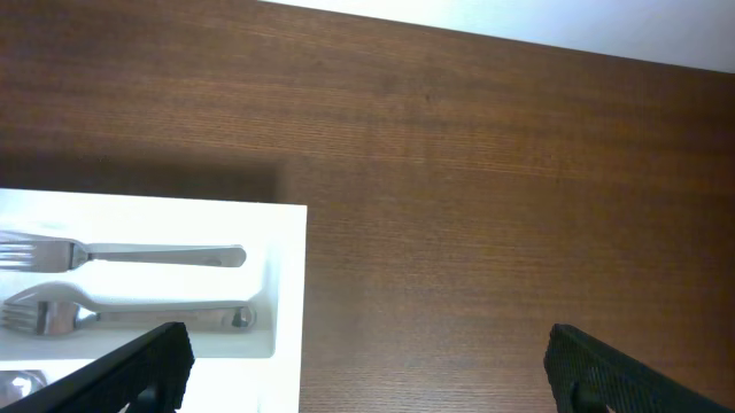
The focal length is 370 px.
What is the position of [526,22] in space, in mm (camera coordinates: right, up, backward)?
(164, 185, -373)

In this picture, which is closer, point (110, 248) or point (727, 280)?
point (110, 248)

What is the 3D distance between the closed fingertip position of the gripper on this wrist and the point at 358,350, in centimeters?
25.3

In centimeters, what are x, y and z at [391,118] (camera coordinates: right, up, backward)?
(2.6, 8.4, -36.5)

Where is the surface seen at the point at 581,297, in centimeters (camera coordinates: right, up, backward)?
(21.8, -9.3, -37.0)

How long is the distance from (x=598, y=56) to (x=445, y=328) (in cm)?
34.6

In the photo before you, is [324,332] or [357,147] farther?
[357,147]

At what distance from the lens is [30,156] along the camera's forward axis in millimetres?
309

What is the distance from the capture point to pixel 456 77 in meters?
0.38

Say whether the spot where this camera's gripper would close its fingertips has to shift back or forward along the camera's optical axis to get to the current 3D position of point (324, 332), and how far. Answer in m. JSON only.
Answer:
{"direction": "forward", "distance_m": 0.232}

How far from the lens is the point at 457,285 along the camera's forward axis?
0.35 m

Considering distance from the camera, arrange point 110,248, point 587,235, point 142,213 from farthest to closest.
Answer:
point 587,235, point 110,248, point 142,213

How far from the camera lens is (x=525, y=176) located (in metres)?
0.38

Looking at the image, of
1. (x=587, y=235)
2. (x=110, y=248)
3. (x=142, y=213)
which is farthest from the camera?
(x=587, y=235)

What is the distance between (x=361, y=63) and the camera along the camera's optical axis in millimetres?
368

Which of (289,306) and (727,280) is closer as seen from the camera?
(289,306)

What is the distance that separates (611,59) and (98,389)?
0.52m

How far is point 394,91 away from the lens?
1.211 ft

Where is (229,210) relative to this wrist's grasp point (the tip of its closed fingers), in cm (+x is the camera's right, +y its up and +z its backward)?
(-10.1, 3.1, -18.3)

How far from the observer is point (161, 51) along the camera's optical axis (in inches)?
13.31

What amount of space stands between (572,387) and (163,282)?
31.2 cm

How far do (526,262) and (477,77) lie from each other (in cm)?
19.5

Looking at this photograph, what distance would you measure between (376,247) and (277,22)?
23.7cm

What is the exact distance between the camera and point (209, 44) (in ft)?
1.14

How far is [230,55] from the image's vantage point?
348mm

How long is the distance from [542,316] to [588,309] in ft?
0.17

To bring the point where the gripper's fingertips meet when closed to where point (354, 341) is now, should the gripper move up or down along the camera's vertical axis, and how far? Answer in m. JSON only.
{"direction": "down", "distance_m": 0.086}
